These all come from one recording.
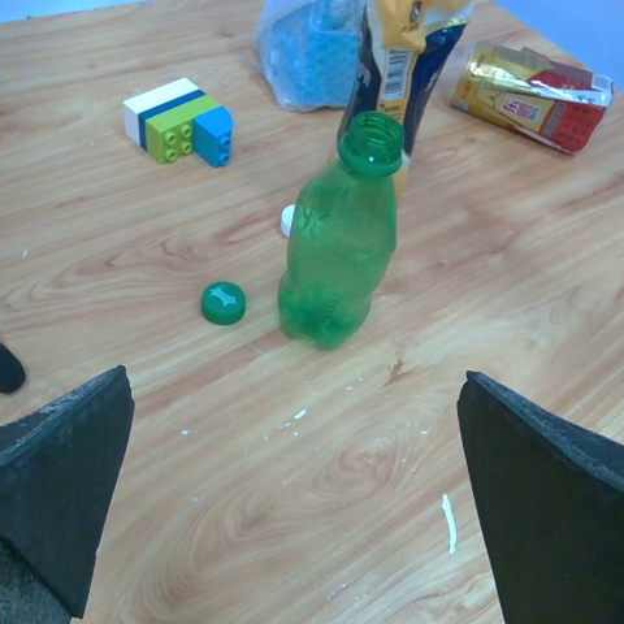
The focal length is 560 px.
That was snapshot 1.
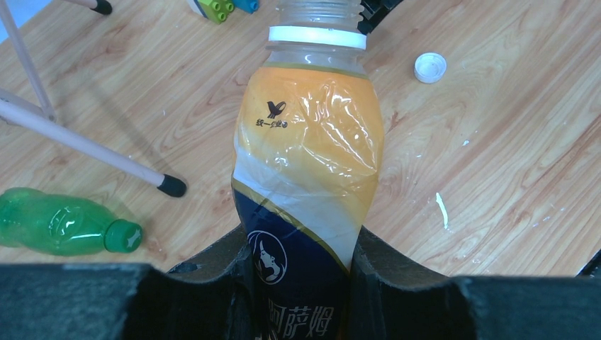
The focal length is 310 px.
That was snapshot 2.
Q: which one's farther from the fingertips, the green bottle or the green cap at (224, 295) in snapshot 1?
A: The green cap.
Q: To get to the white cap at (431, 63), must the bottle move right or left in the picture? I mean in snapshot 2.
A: Right.
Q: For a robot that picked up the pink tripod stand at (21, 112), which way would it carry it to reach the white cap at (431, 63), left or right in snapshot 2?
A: Right.
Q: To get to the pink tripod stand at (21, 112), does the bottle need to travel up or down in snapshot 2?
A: Up.
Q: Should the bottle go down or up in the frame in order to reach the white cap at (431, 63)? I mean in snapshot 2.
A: Up.
